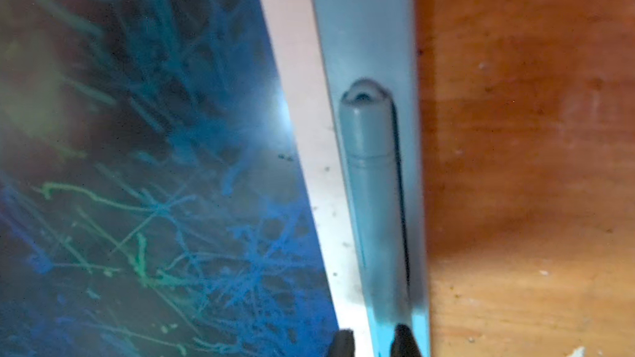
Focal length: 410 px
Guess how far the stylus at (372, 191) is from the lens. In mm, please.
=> about 83mm
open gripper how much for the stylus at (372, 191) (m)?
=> about 0.011m
